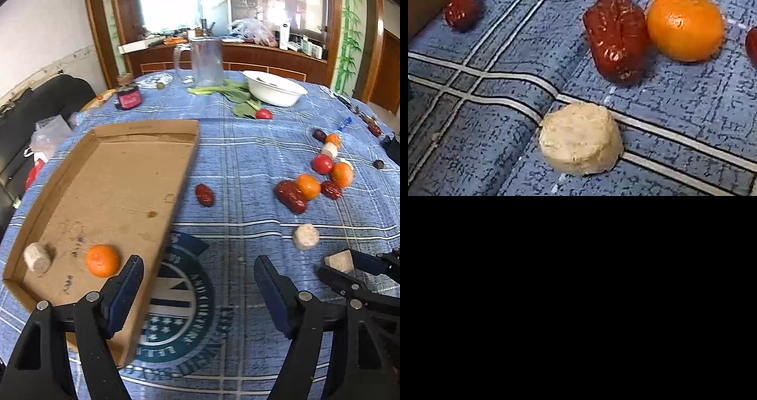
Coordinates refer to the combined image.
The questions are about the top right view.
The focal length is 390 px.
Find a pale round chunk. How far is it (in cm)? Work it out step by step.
Position in the image: (581, 138)
Edge pixels: (541, 153), (618, 127)
Size in pixels = √((618 − 541)² + (153 − 127)²) = 81 px
True size ≈ 2.9 cm
Depth = focal length × true size ÷ size in pixels = 390 × 2.9 ÷ 81 = 14.0 cm
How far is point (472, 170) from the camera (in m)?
0.15
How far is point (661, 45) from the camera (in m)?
0.16
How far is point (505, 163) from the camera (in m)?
0.15
